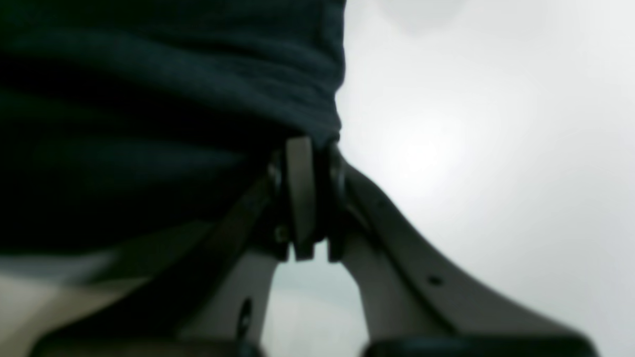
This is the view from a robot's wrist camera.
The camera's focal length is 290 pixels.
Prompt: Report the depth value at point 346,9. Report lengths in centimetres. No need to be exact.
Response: 19

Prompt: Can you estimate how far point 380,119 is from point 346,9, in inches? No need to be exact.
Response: 3

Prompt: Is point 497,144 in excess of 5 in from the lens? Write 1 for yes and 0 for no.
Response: 1

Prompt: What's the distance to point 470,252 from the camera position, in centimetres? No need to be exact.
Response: 18

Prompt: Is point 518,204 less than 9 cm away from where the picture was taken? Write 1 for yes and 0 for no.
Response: 0

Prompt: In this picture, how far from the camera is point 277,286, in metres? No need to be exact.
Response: 0.15

